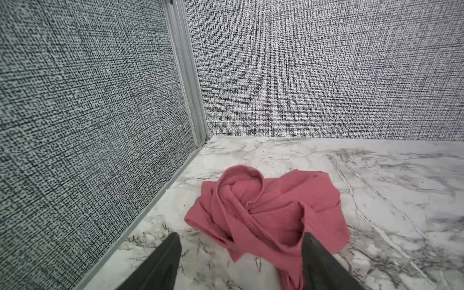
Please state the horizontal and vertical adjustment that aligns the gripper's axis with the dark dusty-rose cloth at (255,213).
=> It's 2.4 cm right and 8.1 cm down.
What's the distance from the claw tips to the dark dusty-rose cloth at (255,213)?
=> That's about 12.7 cm.
